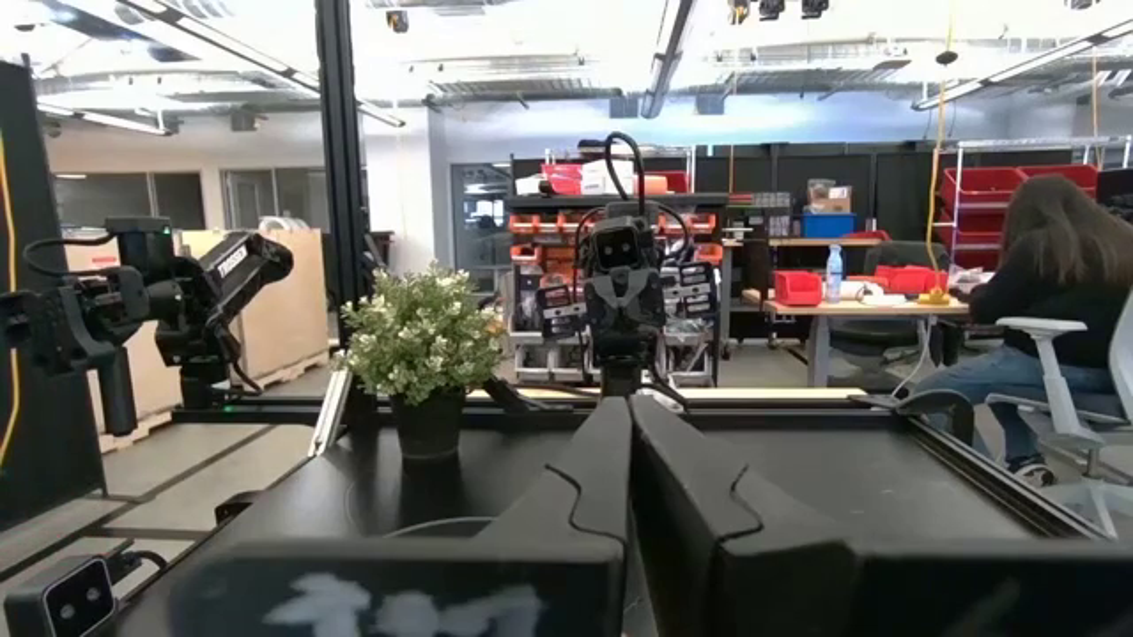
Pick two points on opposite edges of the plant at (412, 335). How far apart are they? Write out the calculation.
Physical size ≈ 15.7 cm
Edges: (348, 344), (499, 324)
Size in the image = √((499 − 348)² + (344 − 324)²) = 152 px
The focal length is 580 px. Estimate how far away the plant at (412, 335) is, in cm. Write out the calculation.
Distance = focal length × physical size / size in the image = 580 × 15.7 / 152 = 59.9 cm
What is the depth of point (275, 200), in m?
4.801
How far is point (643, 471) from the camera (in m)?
0.086
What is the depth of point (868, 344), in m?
2.970
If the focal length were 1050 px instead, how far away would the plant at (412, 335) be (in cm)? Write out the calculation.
Distance = focal length × physical size / size in the image = 1050 × 15.7 / 152 = 108.5 cm
